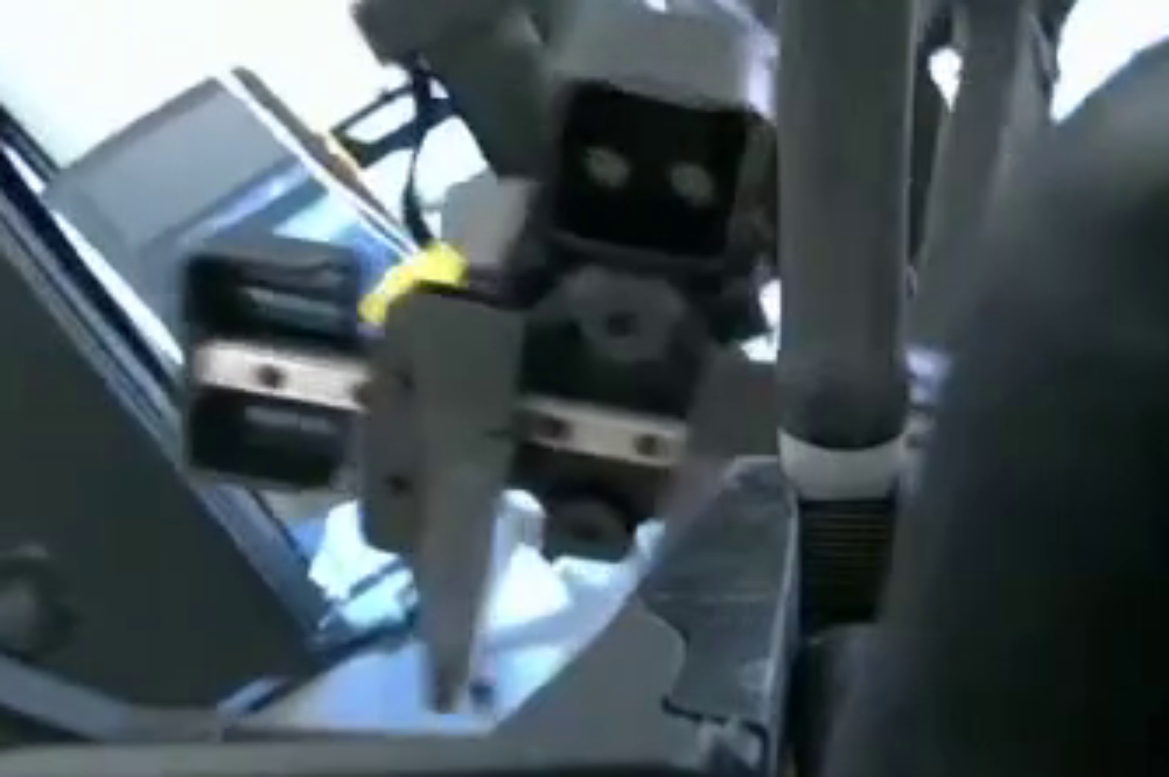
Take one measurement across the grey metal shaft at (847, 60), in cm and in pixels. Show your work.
True size ≈ 1.1 cm
Edges: (780, 58), (916, 64)
Size in pixels = √((916 - 780)² + (64 - 58)²) = 136 px
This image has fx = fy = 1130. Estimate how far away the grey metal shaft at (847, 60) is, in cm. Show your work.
Distance from the camera = focal length · true size / size in pixels = 1130 · 1.1 / 136 = 9.1 cm
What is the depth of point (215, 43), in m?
2.345
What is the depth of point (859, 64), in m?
0.090
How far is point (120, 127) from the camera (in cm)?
217.6
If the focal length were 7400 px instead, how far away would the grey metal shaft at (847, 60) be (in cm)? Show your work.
Distance from the camera = focal length · true size / size in pixels = 7400 · 1.1 / 136 = 59.9 cm
